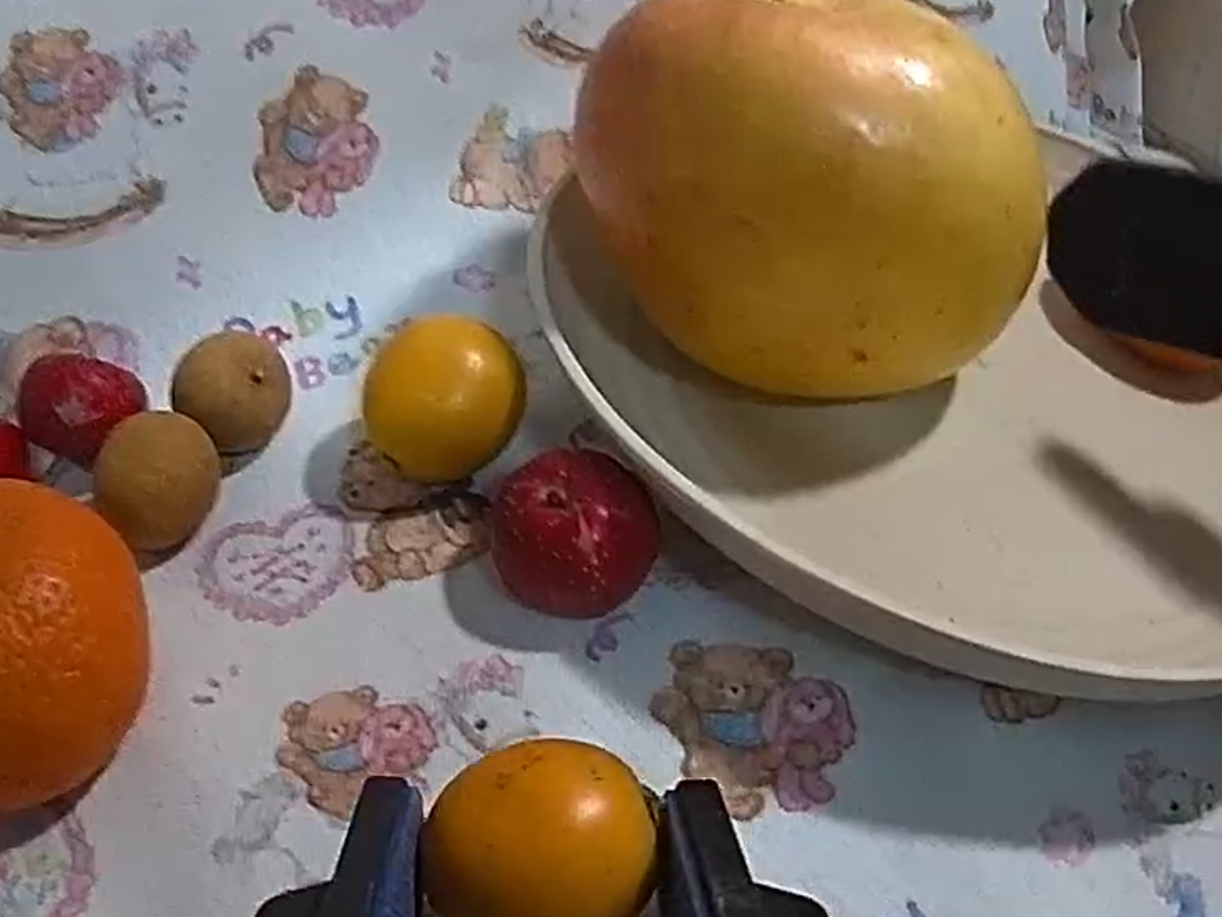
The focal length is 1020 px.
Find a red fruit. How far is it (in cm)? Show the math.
Position in the image: (573, 530)
Endpoints: (510, 473), (633, 597)
Size in the image = √((633 − 510)² + (597 − 473)²) = 175 px
Actual size ≈ 2.7 cm
Depth = focal length × actual size / size in the image = 1020 × 2.7 / 175 = 15.7 cm
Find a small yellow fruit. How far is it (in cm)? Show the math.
Position in the image: (442, 396)
Endpoints: (401, 479), (480, 321)
Size in the image = √((480 − 401)² + (479 − 321)²) = 177 px
Actual size ≈ 3.1 cm
Depth = focal length × actual size / size in the image = 1020 × 3.1 / 177 = 17.9 cm
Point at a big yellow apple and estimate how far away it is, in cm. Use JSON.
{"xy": [807, 193], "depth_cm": 14.6}
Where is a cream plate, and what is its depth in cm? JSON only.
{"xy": [1113, 530], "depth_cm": 17.3}
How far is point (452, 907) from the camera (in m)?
0.110
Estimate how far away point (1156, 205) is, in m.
0.084
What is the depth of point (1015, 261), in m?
0.159
